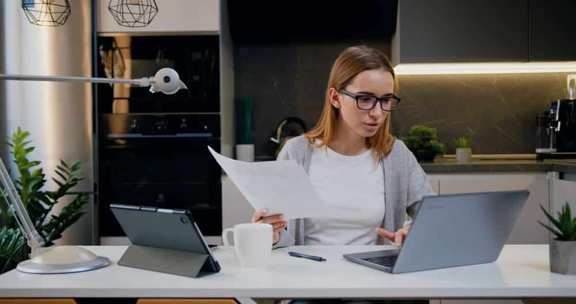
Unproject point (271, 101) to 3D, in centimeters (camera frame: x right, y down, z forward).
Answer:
(-11, -34, 388)

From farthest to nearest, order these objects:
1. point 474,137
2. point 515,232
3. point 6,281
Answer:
point 474,137, point 515,232, point 6,281

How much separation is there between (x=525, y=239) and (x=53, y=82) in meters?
2.68

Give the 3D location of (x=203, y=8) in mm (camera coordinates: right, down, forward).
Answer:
(-482, -810, 3328)

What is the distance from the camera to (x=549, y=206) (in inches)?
123

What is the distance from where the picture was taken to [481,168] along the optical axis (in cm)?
313

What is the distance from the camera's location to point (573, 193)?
2.87m

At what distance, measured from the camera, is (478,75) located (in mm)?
3781

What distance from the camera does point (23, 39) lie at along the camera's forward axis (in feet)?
10.6

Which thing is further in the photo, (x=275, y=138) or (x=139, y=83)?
(x=275, y=138)

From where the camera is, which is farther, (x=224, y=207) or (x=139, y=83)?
(x=224, y=207)

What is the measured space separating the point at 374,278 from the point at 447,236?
0.20m

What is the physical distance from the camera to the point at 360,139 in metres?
2.08

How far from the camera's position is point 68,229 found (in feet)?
10.8

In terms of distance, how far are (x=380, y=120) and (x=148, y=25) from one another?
1.92 m

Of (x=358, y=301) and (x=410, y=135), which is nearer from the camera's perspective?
(x=358, y=301)

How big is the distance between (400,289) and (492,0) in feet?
8.67

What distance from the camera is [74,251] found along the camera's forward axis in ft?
4.58

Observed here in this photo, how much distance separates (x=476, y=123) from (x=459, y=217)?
2685 mm

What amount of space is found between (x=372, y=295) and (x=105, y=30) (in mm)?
2706

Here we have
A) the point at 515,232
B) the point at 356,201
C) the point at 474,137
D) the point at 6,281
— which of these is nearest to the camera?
the point at 6,281

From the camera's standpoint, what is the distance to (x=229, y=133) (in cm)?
359

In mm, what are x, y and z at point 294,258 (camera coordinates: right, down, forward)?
(15, 269, 1490)
